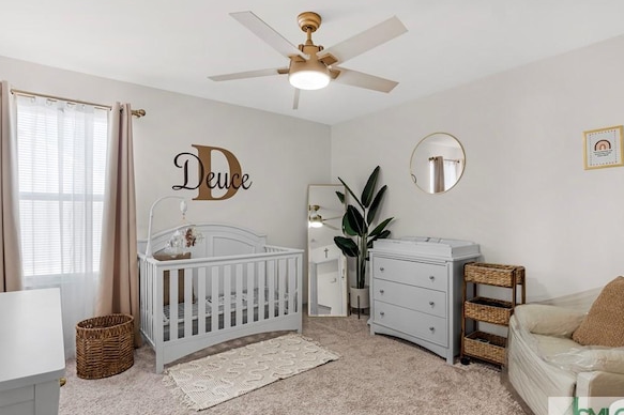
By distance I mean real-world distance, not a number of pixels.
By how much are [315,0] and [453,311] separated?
236 cm

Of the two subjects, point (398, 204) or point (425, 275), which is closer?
point (425, 275)

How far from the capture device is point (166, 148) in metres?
3.29

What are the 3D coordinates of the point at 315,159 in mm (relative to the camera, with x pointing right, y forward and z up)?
(43, 4409, 599)

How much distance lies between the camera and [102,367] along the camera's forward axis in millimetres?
2422

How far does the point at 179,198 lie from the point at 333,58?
216 cm

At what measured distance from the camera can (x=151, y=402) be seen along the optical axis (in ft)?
6.95

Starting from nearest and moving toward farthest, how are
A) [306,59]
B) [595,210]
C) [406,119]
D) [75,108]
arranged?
[306,59], [595,210], [75,108], [406,119]

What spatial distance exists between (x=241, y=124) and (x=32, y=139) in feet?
5.89

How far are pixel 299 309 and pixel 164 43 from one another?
2456mm

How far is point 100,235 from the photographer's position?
2900 mm

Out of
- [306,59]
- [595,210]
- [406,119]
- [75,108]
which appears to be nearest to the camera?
[306,59]

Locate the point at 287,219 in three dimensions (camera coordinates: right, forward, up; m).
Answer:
(-0.29, 4.14, -0.15)

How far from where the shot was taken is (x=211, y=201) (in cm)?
356

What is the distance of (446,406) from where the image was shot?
2.07 meters

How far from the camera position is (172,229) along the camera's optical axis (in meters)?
3.27

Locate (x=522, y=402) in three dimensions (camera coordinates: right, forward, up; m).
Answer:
(1.24, 2.01, -1.15)

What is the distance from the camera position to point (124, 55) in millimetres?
2556

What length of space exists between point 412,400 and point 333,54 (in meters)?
2.09

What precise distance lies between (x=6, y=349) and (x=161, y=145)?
259 centimetres

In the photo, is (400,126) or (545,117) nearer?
(545,117)

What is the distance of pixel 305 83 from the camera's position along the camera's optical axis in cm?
194
